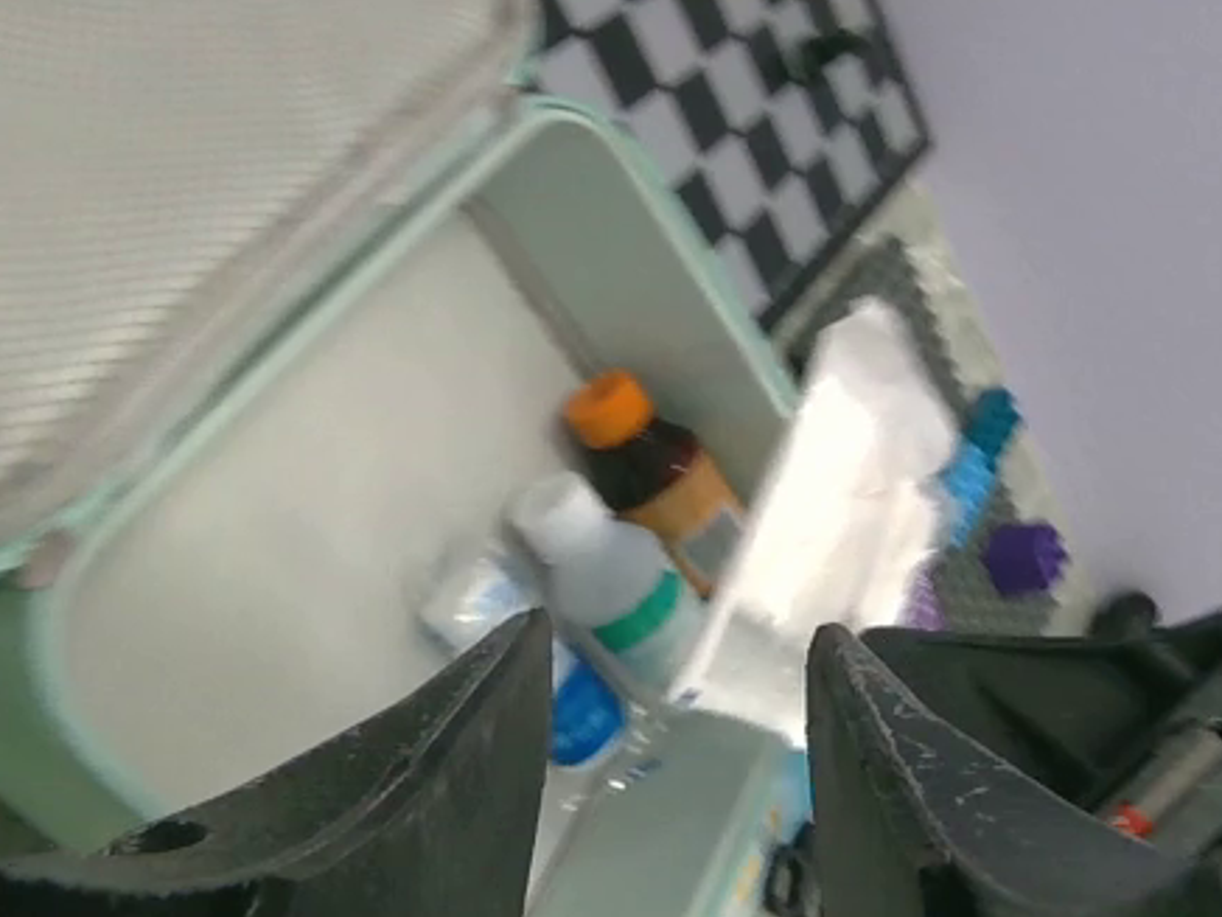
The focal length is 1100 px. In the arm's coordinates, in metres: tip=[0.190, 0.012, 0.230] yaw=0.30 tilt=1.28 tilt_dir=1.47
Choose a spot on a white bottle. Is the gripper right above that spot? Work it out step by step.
White bottle: pixel (618, 584)
Where the gripper would land: (38, 675)
Gap right in the picture ≈ 0.169 m
Gap up in the picture ≈ 0.040 m
Picture right, in the arm's axes = (cos(yaw), sin(yaw)) = (cos(0.30), sin(0.30)) = (0.955, 0.296)
Picture up, in the arm's axes = (-sin(yaw), cos(yaw)) = (-0.296, 0.955)
Move = gap right * picture right + gap up * picture up = 0.169 * (0.955, 0.296) + 0.040 * (-0.296, 0.955) = (0.150, 0.088) m
Target = tip + move = (0.190, 0.012) + (0.150, 0.088) = (0.340, 0.100) m
Distance to move = sqrt(0.150^2 + 0.088^2) = 0.174 m
Lined up (within 0.02 m)? 0.174 >= 0.02, so no
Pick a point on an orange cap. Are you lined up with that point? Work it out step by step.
Orange cap: pixel (609, 408)
Where the gripper would land: (38, 675)
Gap right in the picture ≈ 0.169 m
Gap up in the picture ≈ 0.106 m
Picture right, in the arm's axes = (cos(yaw), sin(yaw)) = (cos(0.30), sin(0.30)) = (0.955, 0.296)
Picture up, in the arm's axes = (-sin(yaw), cos(yaw)) = (-0.296, 0.955)
Move = gap right * picture right + gap up * picture up = 0.169 * (0.955, 0.296) + 0.106 * (-0.296, 0.955) = (0.130, 0.151) m
Target = tip + move = (0.190, 0.012) + (0.130, 0.151) = (0.320, 0.163) m
Distance to move = sqrt(0.130^2 + 0.151^2) = 0.199 m
Lined up (within 0.02 m)? 0.199 >= 0.02, so no
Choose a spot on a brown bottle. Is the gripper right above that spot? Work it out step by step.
Brown bottle: pixel (654, 472)
Where the gripper would land: (38, 675)
Gap right in the picture ≈ 0.190 m
Gap up in the picture ≈ 0.085 m
Picture right, in the arm's axes = (cos(yaw), sin(yaw)) = (cos(0.30), sin(0.30)) = (0.955, 0.296)
Picture up, in the arm's axes = (-sin(yaw), cos(yaw)) = (-0.296, 0.955)
Move = gap right * picture right + gap up * picture up = 0.190 * (0.955, 0.296) + 0.085 * (-0.296, 0.955) = (0.156, 0.137) m
Target = tip + move = (0.190, 0.012) + (0.156, 0.137) = (0.346, 0.149) m
Distance to move = sqrt(0.156^2 + 0.137^2) = 0.208 m
Lined up (within 0.02 m)? 0.208 >= 0.02, so no
